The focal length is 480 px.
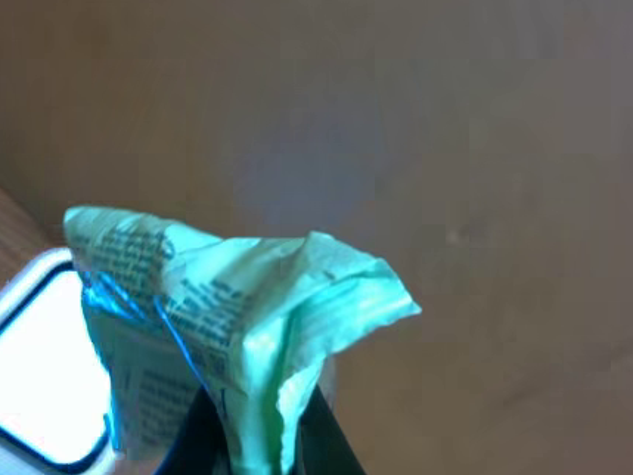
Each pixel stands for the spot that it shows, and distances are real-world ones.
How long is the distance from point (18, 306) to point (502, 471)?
292 millimetres

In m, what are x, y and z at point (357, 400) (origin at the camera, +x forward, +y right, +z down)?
(0.318, 0.026, 0.107)

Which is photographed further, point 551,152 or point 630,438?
point 630,438

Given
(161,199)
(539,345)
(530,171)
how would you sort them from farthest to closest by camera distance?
(161,199), (539,345), (530,171)

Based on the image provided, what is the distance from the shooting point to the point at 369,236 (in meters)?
0.269

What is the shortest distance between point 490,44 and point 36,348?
244 mm

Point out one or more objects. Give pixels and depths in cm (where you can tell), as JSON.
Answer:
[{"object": "pale green printed packet", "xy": [238, 311]}, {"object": "white scanner", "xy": [8, 372], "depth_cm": 19.7}]

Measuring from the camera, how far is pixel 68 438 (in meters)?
0.201

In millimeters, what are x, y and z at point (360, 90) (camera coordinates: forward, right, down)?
(239, 22, -73)

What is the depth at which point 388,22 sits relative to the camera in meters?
0.223

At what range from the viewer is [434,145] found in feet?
0.785

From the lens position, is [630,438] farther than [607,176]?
Yes

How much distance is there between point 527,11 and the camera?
0.676 feet

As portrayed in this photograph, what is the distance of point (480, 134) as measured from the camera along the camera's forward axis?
0.231 meters

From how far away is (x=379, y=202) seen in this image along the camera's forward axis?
0.260 m

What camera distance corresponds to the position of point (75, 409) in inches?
8.16

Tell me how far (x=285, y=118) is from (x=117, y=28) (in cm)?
11.5

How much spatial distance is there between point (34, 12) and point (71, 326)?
0.657 ft
